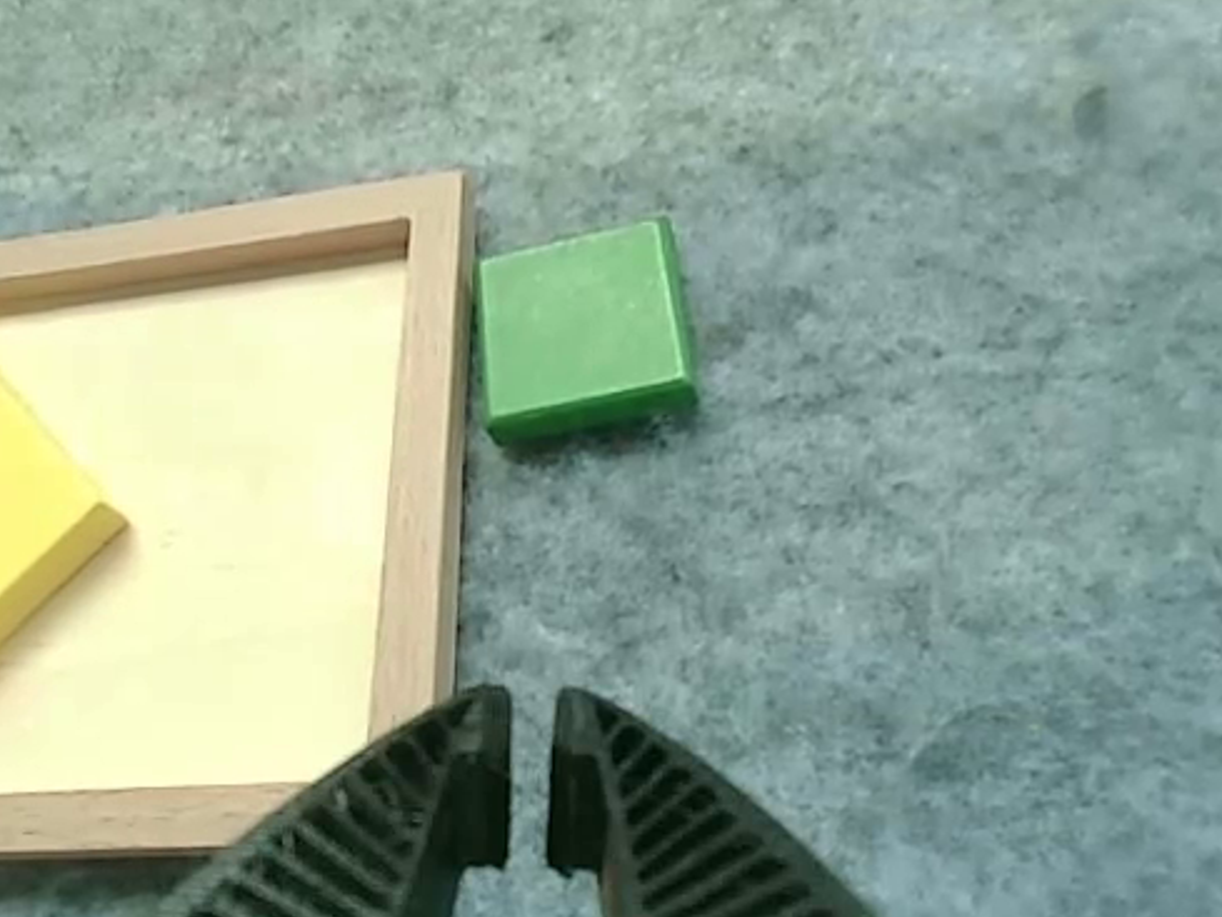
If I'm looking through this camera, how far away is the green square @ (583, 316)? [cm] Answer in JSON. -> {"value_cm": 19}
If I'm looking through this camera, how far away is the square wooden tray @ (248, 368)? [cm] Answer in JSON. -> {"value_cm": 21}
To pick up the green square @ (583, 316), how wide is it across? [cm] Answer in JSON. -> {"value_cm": 3}
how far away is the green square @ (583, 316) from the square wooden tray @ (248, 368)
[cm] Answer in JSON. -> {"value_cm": 7}
